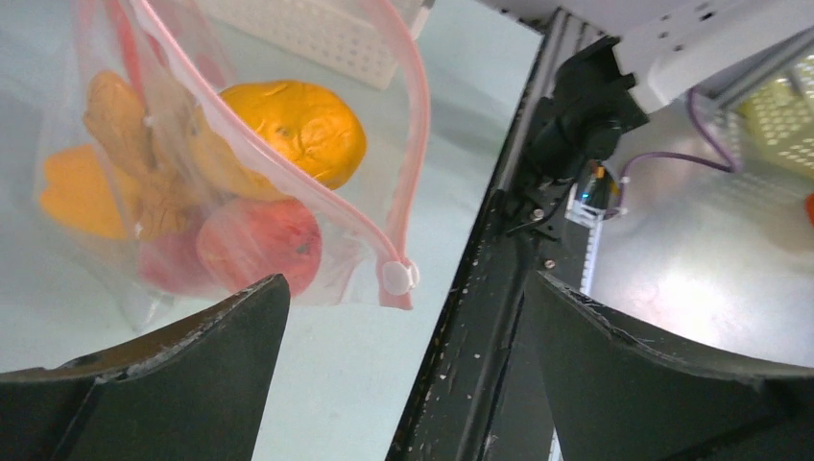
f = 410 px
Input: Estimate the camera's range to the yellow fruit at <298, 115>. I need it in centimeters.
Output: Approx. 19.3 centimetres.
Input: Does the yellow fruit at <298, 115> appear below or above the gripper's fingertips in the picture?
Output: Above.
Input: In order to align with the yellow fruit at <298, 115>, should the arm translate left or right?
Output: Left.
